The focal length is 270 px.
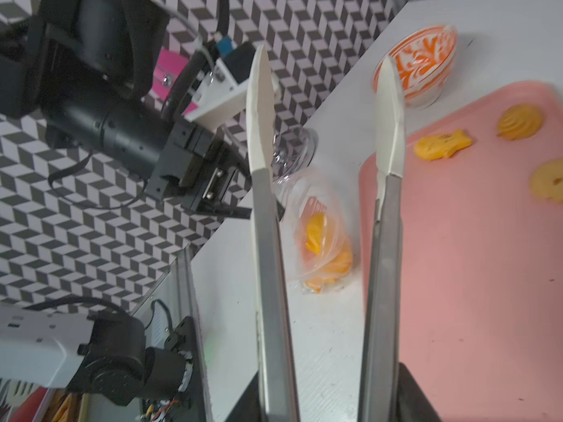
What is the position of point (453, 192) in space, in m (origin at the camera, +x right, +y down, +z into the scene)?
(0.184, -0.019, 0.273)

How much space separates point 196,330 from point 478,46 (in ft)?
1.915

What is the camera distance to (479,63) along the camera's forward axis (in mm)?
347

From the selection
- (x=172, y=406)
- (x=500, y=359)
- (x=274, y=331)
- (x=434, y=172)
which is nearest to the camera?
(x=274, y=331)

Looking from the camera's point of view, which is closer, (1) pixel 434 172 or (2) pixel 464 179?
(2) pixel 464 179

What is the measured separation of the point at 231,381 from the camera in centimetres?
34.9

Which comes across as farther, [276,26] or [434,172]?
[276,26]

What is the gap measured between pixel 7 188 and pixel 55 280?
19.7 centimetres

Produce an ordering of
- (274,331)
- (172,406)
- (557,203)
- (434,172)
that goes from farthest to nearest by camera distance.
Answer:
(172,406) > (434,172) > (557,203) > (274,331)

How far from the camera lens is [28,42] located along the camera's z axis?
22.2 centimetres

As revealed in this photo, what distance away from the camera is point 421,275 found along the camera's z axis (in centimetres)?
25.0

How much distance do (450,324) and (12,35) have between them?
15.27 inches

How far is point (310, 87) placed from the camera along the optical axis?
2.089ft

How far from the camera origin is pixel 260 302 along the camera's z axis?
0.282 ft

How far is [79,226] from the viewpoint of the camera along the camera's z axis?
599 millimetres

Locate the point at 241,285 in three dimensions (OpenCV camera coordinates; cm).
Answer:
(-6.0, 11.3, 44.0)

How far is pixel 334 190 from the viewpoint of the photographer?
40.5cm

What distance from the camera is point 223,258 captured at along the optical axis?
0.517m

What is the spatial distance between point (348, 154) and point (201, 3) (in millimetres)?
373

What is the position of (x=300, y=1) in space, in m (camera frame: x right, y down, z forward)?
(0.043, -0.388, 0.564)

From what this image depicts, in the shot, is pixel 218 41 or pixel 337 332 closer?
pixel 218 41

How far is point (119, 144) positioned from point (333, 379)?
280mm

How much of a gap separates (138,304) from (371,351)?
743mm
